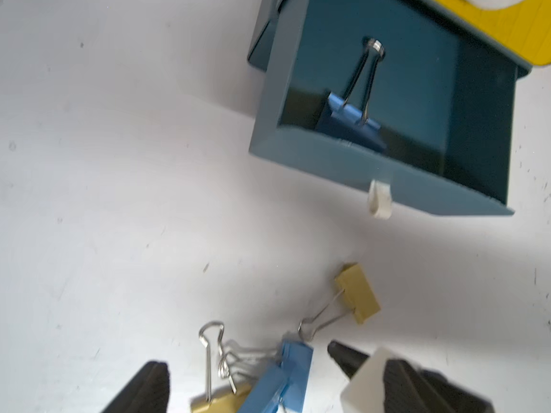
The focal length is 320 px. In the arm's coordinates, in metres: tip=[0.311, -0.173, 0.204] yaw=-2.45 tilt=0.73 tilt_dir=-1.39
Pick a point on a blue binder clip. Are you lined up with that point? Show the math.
Blue binder clip: pixel (350, 124)
Where the gripper would land if it went straight down: (184, 288)
Error right in the image ≈ 0.098 m
Error up in the image ≈ 0.115 m
Image right, in the arm's axes = (cos(yaw), sin(yaw)) = (cos(-2.45), sin(-2.45)) = (-0.770, -0.638)
Image up, in the arm's axes = (-sin(yaw), cos(yaw)) = (0.638, -0.770)
Move = error right × image right + error up × image up = 0.098 × (-0.770, -0.638) + 0.115 × (0.638, -0.770) = (-0.002, -0.151) m
Target = tip + move = (0.311, -0.173) + (-0.002, -0.151) = (0.309, -0.324) m
Length of the move = √((-0.002)² + (-0.151)²) = 0.151 m
Lined up (within 0.02 m)? 0.151 ≥ 0.02, so no
